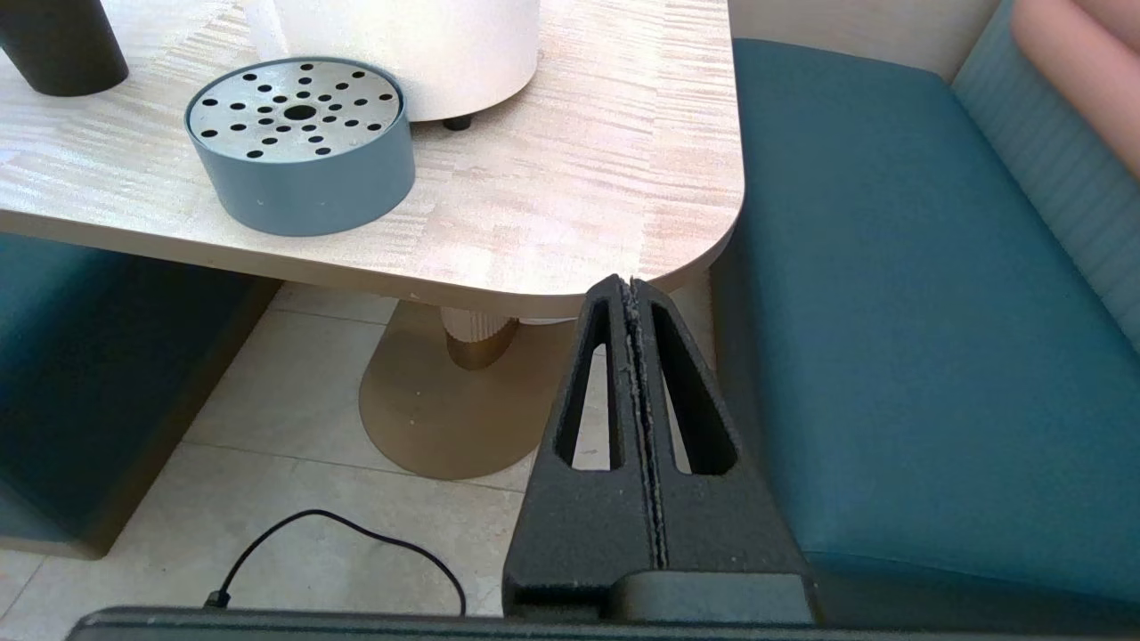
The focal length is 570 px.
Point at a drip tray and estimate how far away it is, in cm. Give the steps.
Pixel: (300, 148)
Opposite edges: (205, 167), (409, 125)
Size in the image = sqrt((409 - 205)**2 + (167 - 125)**2) = 208 px
True size ~ 11.2 cm
Distance = focal length * true size / size in the image = 570 * 11.2 / 208 = 30.7 cm
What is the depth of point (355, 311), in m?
1.25
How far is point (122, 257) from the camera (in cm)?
79.8
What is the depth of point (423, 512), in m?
0.98
